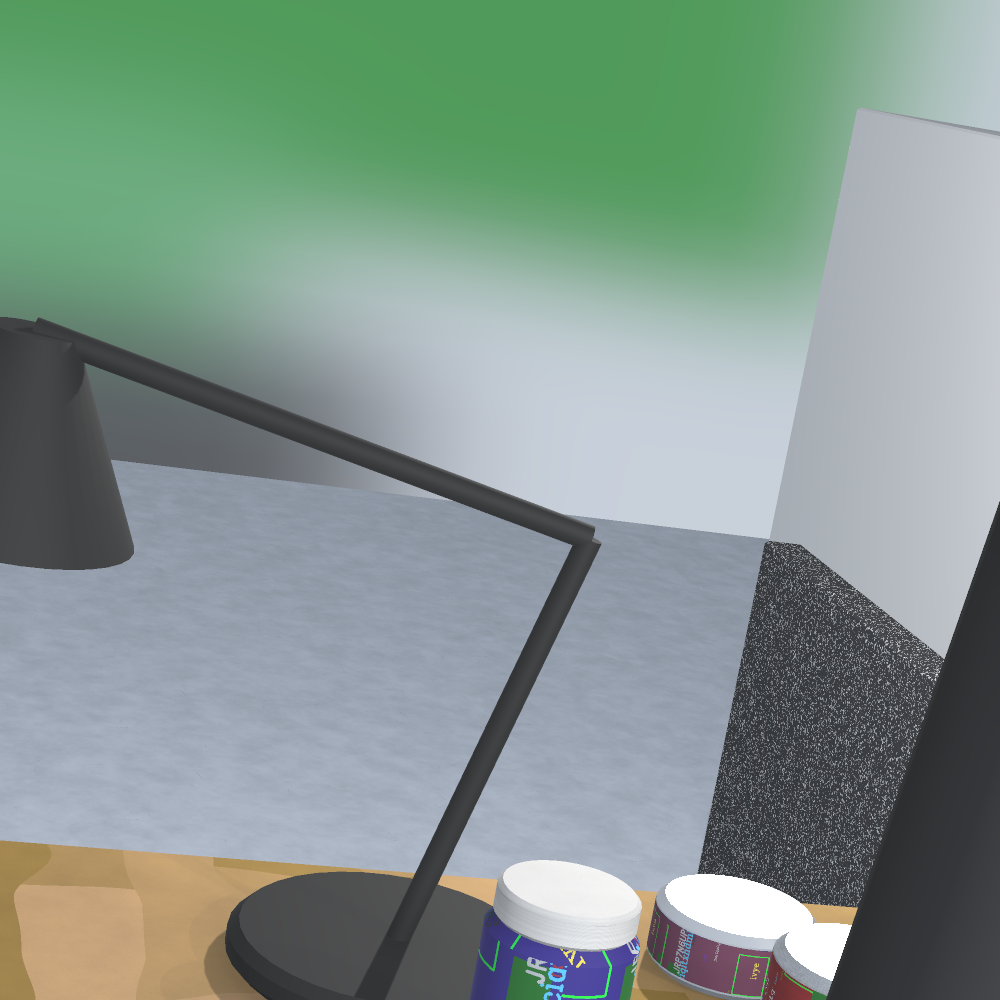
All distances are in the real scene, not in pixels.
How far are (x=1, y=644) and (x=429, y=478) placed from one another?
2.98 m

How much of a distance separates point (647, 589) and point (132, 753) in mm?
1855

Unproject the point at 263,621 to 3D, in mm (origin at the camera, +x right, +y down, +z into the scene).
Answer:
(-463, 238, 4243)

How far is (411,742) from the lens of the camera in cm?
369.7

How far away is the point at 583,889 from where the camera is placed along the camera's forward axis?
0.91 m

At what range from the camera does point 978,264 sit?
2864 millimetres

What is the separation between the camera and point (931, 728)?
424mm

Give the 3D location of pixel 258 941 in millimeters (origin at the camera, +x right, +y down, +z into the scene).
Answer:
(-113, 207, 1014)

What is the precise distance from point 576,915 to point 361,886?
0.24 meters

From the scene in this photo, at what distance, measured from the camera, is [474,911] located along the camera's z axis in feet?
3.58

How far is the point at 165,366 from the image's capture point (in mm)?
974

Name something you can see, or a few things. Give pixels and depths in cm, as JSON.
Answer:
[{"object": "jar", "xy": [558, 935], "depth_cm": 88.1}]

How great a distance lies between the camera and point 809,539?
10.906 feet

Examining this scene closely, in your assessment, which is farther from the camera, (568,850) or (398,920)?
(568,850)

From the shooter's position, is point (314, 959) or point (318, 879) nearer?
point (314, 959)

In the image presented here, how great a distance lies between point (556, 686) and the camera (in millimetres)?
4156

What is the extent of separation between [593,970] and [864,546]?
7.513 feet
